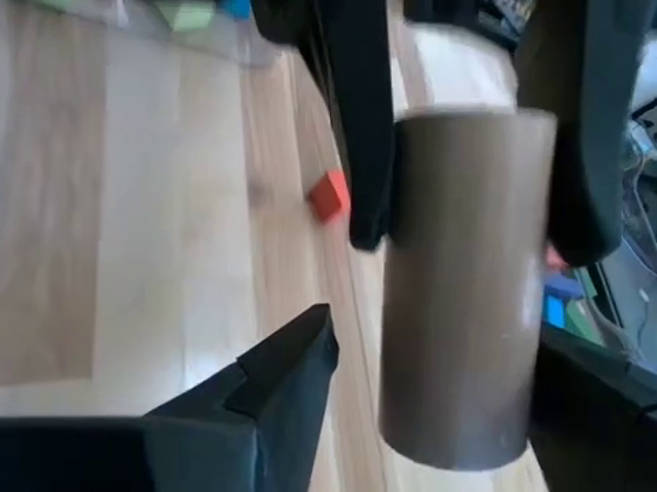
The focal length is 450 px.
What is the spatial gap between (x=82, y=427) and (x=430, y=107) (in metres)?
0.479

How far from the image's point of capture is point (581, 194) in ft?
0.231

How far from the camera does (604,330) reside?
46.5cm

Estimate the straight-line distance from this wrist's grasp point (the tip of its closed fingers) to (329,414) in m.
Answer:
0.201

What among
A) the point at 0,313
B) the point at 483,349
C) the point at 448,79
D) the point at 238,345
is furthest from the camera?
the point at 448,79

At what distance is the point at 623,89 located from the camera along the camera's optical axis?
7.1 centimetres

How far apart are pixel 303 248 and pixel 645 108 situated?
3.671 m

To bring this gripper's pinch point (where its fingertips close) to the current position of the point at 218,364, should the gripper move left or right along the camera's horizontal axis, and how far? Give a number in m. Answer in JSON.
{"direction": "left", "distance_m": 0.086}

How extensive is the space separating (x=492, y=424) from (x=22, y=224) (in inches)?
10.05

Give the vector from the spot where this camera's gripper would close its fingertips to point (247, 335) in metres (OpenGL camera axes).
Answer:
(-0.072, -0.036, -0.173)

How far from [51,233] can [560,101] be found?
255 mm

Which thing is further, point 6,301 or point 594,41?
point 6,301

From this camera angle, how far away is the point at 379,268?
1.157ft

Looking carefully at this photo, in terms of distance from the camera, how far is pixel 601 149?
7.0 cm

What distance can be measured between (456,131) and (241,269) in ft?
0.790

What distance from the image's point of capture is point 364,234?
75mm

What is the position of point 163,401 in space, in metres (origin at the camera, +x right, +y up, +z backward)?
(-0.086, -0.082, -0.245)

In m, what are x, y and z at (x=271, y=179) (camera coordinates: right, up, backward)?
(-0.041, 0.049, -0.333)

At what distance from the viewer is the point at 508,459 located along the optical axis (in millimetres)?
76

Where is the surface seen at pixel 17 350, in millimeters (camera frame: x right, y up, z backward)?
(-146, -49, -224)

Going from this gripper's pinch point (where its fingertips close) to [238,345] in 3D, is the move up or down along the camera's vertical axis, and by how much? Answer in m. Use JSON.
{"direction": "down", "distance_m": 0.041}

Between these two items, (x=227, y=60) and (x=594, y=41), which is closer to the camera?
(x=594, y=41)

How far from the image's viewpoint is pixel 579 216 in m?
0.071

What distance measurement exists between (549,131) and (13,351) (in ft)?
0.816

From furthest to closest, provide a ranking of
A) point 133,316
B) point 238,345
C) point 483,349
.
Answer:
point 238,345, point 133,316, point 483,349

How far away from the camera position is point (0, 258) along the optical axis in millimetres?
235

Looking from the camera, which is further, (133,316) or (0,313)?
(133,316)
